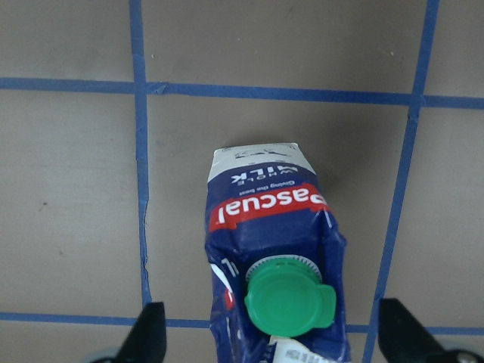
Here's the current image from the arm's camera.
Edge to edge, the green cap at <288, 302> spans 35 mm.
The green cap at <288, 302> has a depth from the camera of 138 mm.
